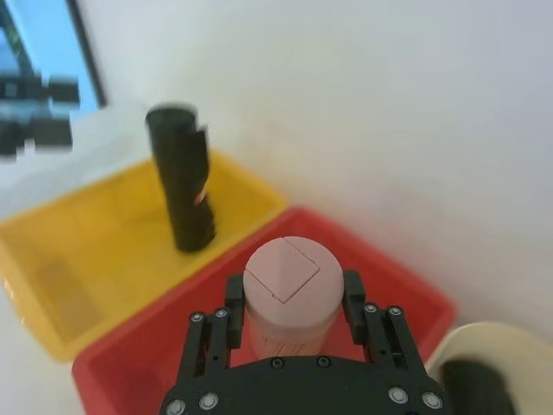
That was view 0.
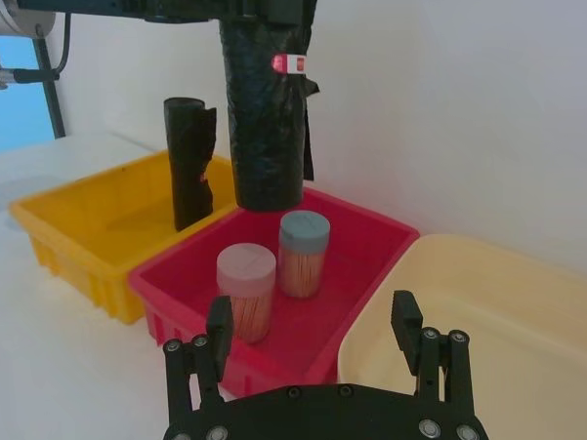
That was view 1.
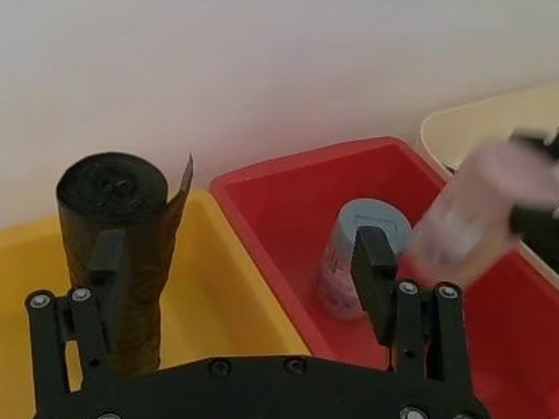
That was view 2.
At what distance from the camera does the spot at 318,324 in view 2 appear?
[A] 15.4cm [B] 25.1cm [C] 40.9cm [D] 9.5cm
C
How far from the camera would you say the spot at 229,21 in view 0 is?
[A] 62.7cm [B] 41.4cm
B
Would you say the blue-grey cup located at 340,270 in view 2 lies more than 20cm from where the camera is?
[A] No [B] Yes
B
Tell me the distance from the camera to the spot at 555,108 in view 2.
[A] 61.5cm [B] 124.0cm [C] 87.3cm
A
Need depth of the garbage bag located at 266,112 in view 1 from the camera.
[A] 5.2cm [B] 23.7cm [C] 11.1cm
B
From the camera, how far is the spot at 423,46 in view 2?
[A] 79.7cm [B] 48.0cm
B
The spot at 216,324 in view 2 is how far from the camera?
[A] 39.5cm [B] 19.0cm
A
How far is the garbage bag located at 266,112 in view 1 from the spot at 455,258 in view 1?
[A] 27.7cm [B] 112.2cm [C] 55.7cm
A
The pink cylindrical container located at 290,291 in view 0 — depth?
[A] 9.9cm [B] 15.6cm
B
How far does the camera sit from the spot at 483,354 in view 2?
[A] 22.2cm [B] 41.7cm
B
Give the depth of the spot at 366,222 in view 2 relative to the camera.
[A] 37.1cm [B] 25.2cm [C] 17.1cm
A
